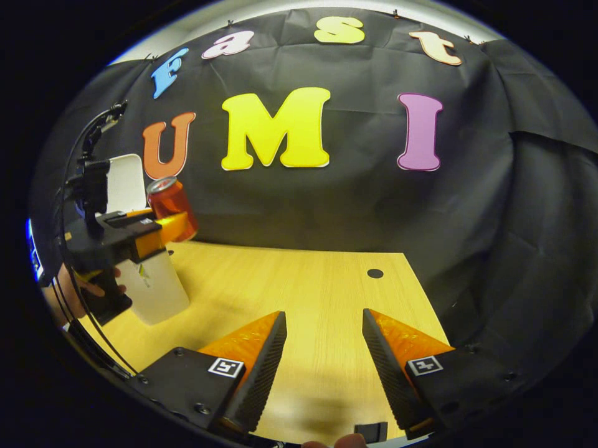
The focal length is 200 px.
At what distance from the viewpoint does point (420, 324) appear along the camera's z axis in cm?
36.0

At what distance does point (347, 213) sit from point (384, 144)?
0.897 ft

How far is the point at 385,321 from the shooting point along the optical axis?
11.4 cm

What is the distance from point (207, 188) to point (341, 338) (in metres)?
0.677

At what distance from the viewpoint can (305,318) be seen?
1.412ft

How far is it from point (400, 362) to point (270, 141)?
2.068 feet

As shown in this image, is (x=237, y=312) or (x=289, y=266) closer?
(x=237, y=312)

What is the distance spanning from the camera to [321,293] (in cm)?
52.1

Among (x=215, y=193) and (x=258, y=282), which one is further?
(x=215, y=193)

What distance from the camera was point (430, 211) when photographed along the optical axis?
0.563 metres

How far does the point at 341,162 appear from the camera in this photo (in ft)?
1.808

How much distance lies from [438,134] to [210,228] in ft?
2.929

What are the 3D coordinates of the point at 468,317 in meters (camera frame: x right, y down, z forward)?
(0.727, 0.473, 0.540)

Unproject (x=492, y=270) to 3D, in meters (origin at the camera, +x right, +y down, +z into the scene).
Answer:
(0.727, 0.202, 0.465)

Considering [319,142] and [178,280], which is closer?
[178,280]

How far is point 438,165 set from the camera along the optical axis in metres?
0.483

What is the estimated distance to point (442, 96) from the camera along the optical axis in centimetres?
39.0
